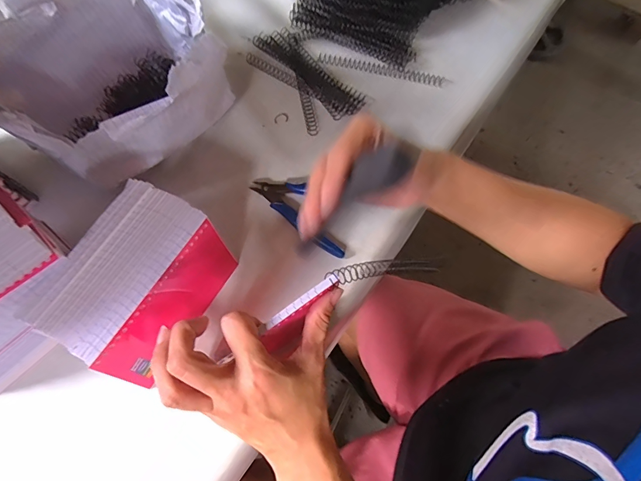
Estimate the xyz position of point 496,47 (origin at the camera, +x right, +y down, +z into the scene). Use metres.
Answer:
(0.246, -0.269, 0.524)

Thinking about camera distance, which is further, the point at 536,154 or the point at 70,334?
the point at 536,154

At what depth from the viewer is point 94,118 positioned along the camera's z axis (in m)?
0.421

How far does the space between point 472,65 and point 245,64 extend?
0.299 meters

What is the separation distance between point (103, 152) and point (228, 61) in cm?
22.7

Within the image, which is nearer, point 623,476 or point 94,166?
point 623,476

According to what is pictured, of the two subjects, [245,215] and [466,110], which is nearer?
[245,215]

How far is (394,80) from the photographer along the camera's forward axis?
0.474 m

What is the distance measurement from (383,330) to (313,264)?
0.207m

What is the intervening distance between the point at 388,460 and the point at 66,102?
21.52 inches

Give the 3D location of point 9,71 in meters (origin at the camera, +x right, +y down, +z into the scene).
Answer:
(-0.293, -0.159, 0.351)

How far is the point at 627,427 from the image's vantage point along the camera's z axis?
0.694ft

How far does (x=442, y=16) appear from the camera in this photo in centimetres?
53.1

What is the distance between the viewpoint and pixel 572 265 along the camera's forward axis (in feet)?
1.065

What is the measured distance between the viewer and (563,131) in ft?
4.866

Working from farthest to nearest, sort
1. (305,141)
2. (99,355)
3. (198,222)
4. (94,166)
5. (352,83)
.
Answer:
1. (352,83)
2. (305,141)
3. (94,166)
4. (198,222)
5. (99,355)

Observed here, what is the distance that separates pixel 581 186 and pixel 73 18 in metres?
1.599

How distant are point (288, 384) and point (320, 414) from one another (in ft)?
0.121

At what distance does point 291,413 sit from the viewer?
0.249 m

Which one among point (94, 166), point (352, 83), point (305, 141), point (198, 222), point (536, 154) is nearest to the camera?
point (198, 222)

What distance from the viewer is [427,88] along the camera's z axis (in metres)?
0.472

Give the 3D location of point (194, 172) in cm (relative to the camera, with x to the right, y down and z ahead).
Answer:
(-13.7, -7.3, 40.5)

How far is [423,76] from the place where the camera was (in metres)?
0.472
